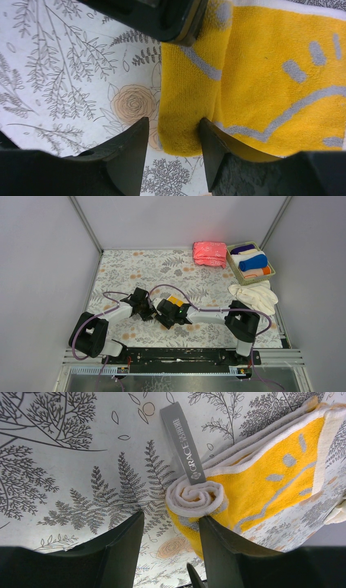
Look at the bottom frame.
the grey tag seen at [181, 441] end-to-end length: 6 cm
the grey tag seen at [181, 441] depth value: 12 cm
